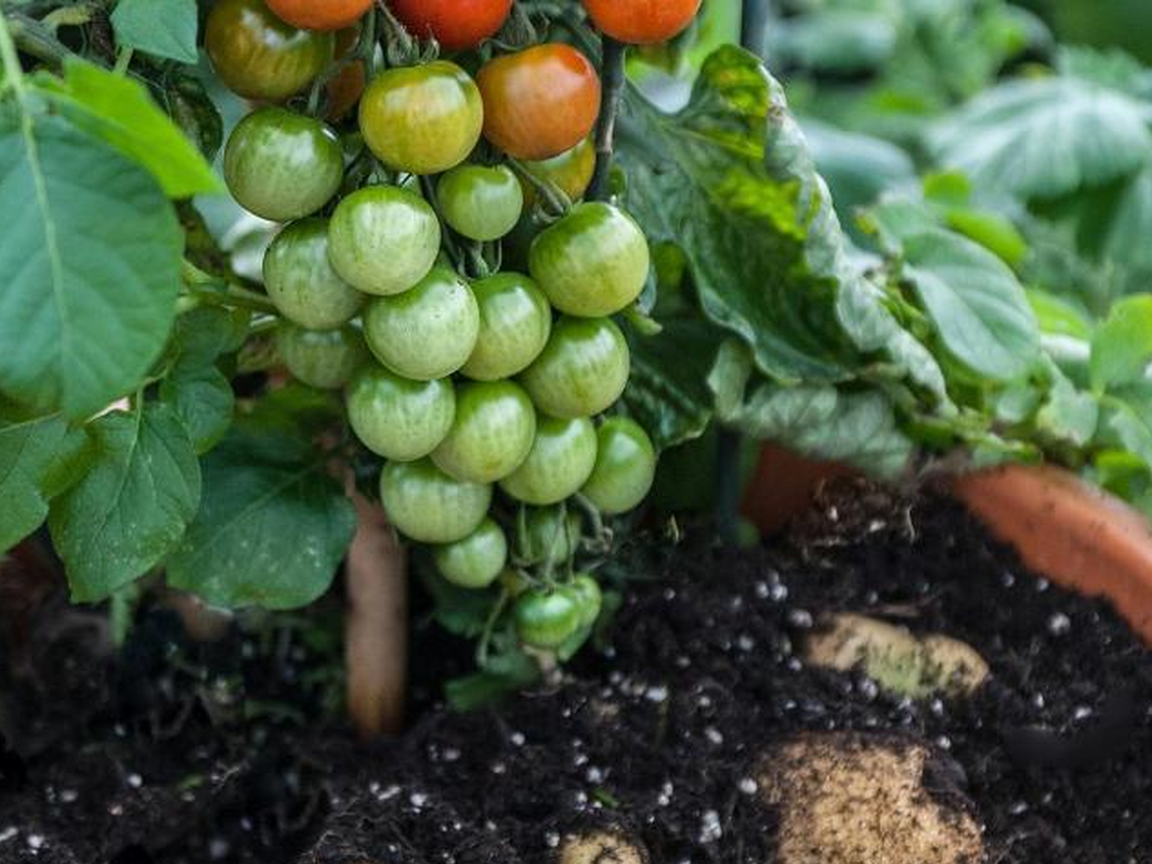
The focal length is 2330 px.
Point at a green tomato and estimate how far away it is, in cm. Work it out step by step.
Location: (421, 117)
Edge pixels: (360, 126), (483, 106)
Size in the image = sqrt((483 - 360)**2 + (126 - 106)**2) = 125 px
Actual size ~ 2.9 cm
Distance from the camera = focal length * actual size / size in the image = 2330 * 2.9 / 125 = 54.1 cm
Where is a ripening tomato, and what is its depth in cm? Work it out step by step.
Location: (540, 101)
Edge pixels: (485, 124), (596, 75)
Size in the image = sqrt((596 - 485)**2 + (124 - 75)**2) = 121 px
Actual size ~ 2.9 cm
Distance from the camera = focal length * actual size / size in the image = 2330 * 2.9 / 121 = 55.8 cm
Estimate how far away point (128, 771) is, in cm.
69.4
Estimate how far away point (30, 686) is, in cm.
72.8
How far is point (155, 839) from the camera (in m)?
0.68
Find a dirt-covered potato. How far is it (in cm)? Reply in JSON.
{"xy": [868, 832], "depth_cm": 64.5}
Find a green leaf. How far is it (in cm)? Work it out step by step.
Location: (62, 265)
Edge pixels: (33, 119), (88, 414)
Size in the image = sqrt((88 - 33)**2 + (414 - 119)**2) = 300 px
Actual size ~ 6.2 cm
Distance from the camera = focal length * actual size / size in the image = 2330 * 6.2 / 300 = 48.2 cm
